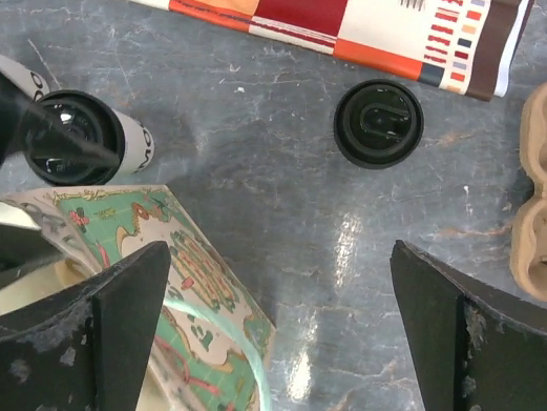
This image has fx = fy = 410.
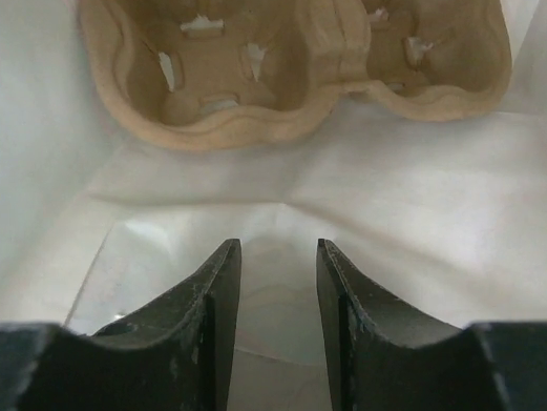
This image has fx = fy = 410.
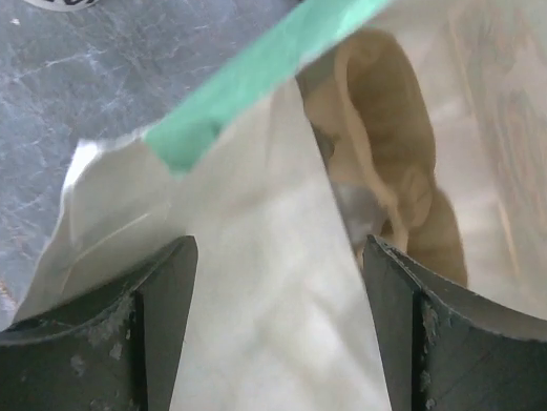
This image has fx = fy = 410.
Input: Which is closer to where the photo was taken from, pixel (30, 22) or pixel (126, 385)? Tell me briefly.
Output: Pixel (126, 385), by the look of it.
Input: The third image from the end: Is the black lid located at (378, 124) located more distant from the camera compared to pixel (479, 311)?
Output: yes
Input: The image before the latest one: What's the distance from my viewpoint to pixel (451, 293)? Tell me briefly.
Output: 6.6 in.
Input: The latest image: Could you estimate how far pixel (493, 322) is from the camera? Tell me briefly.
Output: Maybe 3.0 in.
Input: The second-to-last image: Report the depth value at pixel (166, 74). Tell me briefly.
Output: It's roughly 9.1 in from the lens.
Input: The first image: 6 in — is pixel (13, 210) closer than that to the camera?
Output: no
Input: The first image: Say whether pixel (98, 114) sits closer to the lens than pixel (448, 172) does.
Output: yes
